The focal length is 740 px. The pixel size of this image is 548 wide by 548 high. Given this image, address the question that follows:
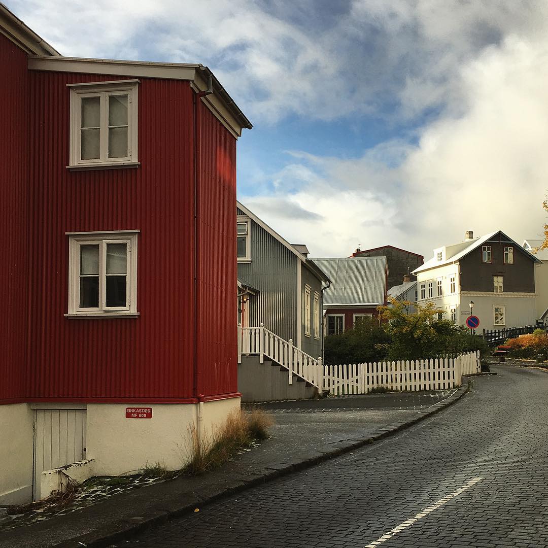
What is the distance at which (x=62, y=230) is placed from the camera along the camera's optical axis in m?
12.9

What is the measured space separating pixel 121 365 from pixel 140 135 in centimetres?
399

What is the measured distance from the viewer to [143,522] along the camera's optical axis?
8.28m

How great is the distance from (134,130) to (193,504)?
667 centimetres

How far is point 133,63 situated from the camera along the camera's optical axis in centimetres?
1287

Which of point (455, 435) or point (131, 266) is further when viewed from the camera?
point (455, 435)

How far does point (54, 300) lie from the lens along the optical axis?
12797 mm

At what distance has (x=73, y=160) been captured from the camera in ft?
42.8

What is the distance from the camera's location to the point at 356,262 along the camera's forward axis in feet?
206

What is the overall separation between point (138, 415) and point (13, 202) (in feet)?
13.8

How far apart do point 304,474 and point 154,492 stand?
240 cm

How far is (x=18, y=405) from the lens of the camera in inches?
487

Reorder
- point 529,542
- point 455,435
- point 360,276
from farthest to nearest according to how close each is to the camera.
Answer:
point 360,276 → point 455,435 → point 529,542

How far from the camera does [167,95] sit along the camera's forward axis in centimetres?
1285

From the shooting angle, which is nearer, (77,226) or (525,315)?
(77,226)

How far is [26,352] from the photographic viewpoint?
41.8 feet

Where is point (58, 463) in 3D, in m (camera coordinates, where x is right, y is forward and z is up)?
(-3.62, 12.45, -3.18)

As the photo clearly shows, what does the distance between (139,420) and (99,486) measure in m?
1.28

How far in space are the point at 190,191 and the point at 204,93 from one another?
6.18 ft

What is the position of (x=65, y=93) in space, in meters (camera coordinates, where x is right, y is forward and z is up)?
(-3.70, 13.14, 3.20)

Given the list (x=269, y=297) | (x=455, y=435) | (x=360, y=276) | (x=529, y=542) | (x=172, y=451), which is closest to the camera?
(x=529, y=542)

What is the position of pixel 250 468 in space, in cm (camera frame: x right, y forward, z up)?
(-36, 1148, -301)

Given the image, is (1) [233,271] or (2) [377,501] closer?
(2) [377,501]
